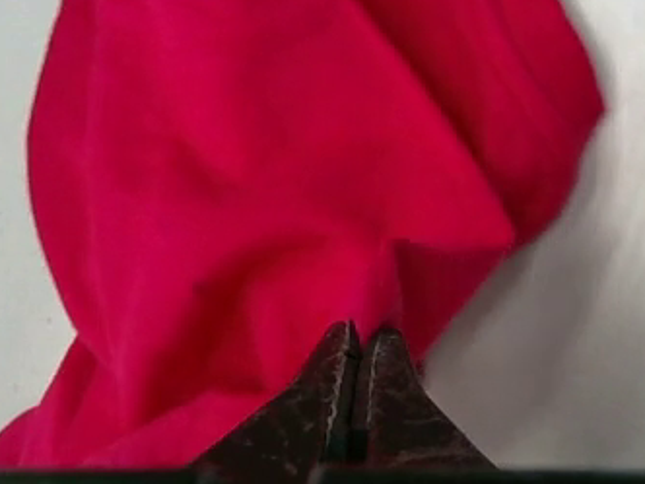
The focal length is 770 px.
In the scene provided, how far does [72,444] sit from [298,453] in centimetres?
22.0

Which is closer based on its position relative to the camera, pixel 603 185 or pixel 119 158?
pixel 603 185

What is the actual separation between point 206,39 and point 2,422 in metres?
0.227

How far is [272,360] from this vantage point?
0.203 metres

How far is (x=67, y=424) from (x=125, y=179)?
0.371 feet

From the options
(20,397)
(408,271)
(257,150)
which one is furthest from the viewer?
(20,397)

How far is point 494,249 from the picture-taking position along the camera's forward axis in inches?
7.25

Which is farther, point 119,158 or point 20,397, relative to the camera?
point 20,397

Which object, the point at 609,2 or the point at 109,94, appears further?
the point at 109,94

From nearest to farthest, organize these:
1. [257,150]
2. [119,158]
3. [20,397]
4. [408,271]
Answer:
[408,271]
[257,150]
[119,158]
[20,397]

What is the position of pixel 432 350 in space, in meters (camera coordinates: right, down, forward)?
(0.032, 0.031, 0.217)

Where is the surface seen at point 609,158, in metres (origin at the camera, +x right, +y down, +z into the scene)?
(0.072, -0.021, 0.186)

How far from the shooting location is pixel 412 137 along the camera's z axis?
0.626 ft

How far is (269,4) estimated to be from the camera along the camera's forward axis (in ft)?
0.686

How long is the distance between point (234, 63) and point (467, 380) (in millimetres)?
108

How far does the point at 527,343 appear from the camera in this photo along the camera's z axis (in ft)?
0.655

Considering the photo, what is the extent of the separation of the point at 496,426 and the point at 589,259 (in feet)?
0.174

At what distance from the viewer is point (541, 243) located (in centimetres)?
19.7

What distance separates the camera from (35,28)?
33.7cm

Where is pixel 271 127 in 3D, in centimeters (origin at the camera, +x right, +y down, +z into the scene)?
(-1.3, -3.0, 20.6)

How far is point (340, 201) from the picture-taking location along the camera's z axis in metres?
0.197

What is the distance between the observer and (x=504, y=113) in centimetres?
18.1
